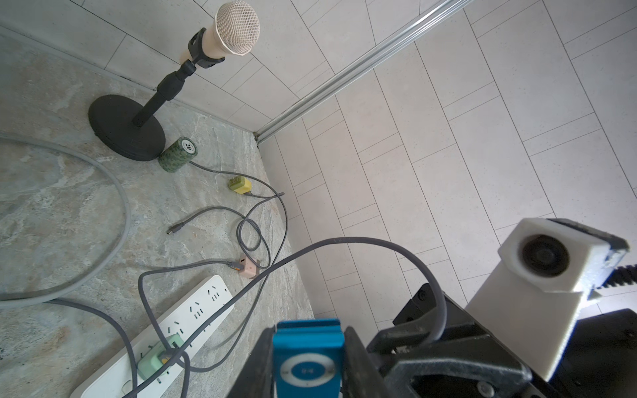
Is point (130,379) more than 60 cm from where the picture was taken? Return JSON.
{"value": false}
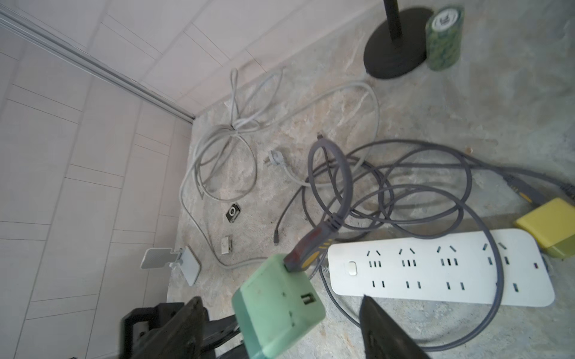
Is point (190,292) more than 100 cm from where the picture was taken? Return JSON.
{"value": false}
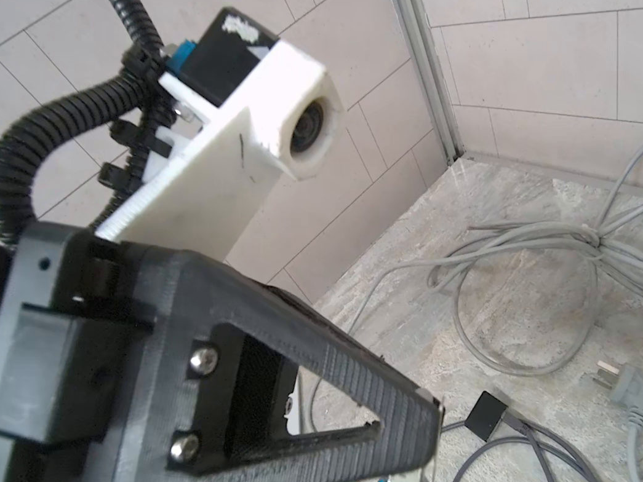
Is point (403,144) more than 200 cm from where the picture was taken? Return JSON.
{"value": false}
